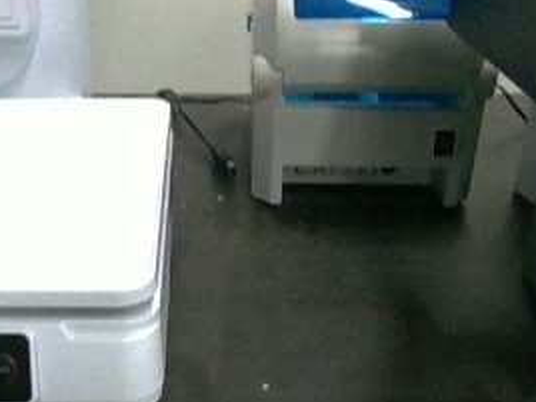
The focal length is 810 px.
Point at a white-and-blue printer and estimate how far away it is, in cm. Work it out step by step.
Location: (373, 95)
Opposite edges: (252, 81), (495, 84)
Span in pixels = √((495 - 252)² + (84 - 81)²) = 243 px
Actual span ≈ 18.7 cm
Distance from the camera = focal length × actual span / span in pixels = 810 × 18.7 / 243 = 62.3 cm
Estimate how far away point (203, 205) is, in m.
0.669
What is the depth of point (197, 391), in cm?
45.4
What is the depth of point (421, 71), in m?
0.601
